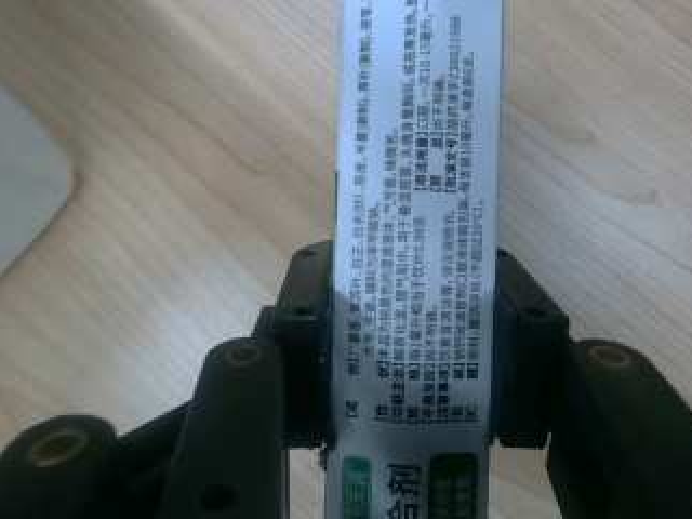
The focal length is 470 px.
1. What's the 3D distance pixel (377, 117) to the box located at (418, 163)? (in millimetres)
10 millimeters
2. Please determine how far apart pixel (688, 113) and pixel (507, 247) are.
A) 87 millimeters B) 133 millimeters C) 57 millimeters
A
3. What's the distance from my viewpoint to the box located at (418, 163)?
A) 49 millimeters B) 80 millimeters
B
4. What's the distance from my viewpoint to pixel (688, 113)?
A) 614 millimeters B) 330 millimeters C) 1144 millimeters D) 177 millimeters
D
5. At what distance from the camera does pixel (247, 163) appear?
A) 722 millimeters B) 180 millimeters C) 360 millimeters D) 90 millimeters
B
